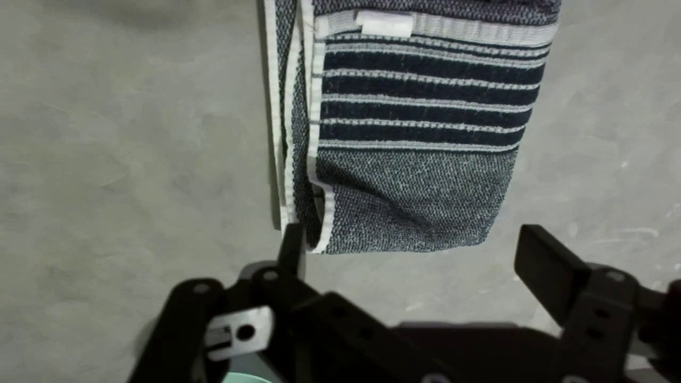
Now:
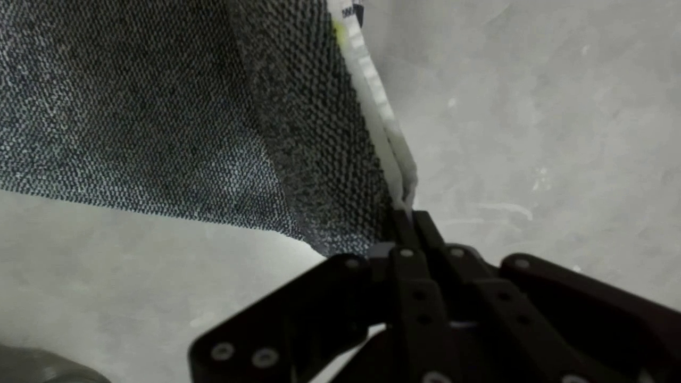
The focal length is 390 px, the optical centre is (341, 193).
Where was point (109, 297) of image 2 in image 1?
[359, 296]
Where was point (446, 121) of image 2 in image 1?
[615, 178]
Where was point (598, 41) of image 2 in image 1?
out of view
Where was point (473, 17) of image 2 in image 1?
[660, 104]
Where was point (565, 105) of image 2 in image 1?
out of view
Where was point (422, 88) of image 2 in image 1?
[604, 157]
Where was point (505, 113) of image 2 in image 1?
[662, 168]
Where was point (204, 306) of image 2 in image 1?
[417, 299]
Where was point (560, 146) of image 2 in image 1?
out of view
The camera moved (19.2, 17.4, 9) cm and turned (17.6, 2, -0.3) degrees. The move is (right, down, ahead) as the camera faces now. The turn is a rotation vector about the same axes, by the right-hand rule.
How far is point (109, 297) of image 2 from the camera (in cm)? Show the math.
Match in image 1: (359, 296)
Lens distortion: small
Without the rotation = (359, 296) rotated by (-17.6, -2, 0.3) degrees = (346, 440)
Shift in x = 346 - 109 = 237 px
Pixels from centre = 346 - 341 = 5 px
Depth = (focal length · move right - pixels from centre · move ahead) / shift = (390 · 19.2 - 5 · 9) / 237 = (7488 - 45) / 237 = 7443 / 237 = 31.4 cm
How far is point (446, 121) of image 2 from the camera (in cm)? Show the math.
Match in image 1: (615, 178)
Lens distortion: small
Without the rotation = (615, 178) rotated by (-17.6, -2, 0.3) degrees = (604, 301)
Shift in y = 301 - 121 = 180 px
Pixels from centre = 301 - 193 = 108 px
Depth = (focal length · move down - pixels from centre · move ahead) / shift = (390 · 17.4 - 108 · 9) / 180 = (6786 - 972) / 180 = 5814 / 180 = 32.3 cm
